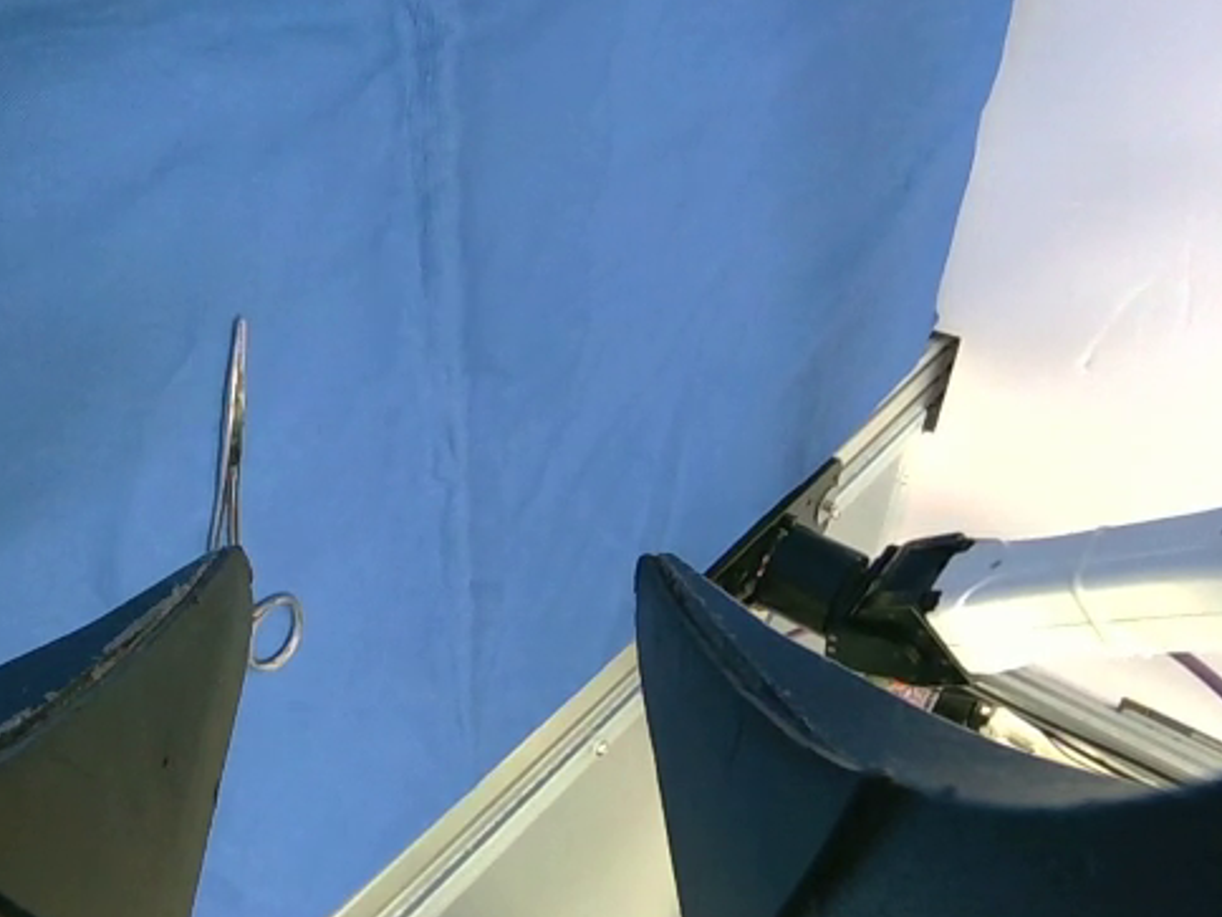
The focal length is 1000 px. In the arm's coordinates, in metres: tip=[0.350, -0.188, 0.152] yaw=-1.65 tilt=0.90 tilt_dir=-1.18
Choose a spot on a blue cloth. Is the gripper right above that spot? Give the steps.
Blue cloth: pixel (561, 155)
Spot straight below the gripper: (32, 332)
Offset right in the image ≈ 0.193 m
Offset up in the image ≈ 0.006 m
Image right, in the arm's axes = (cos(yaw), sin(yaw)) = (cos(-1.65), sin(-1.65)) = (-0.079, -0.997)
Image up, in the arm's axes = (-sin(yaw), cos(yaw)) = (0.997, -0.079)
Move = offset right × image right + offset up × image up = 0.193 × (-0.079, -0.997) + 0.006 × (0.997, -0.079) = (-0.009, -0.193) m
Goal = tip + move = (0.350, -0.188) + (-0.009, -0.193) = (0.341, -0.381) m
Distance to move = √((-0.009)² + (-0.193)²) = 0.193 m
Lined up (within 0.02 m)? 0.193 ≥ 0.02, so no
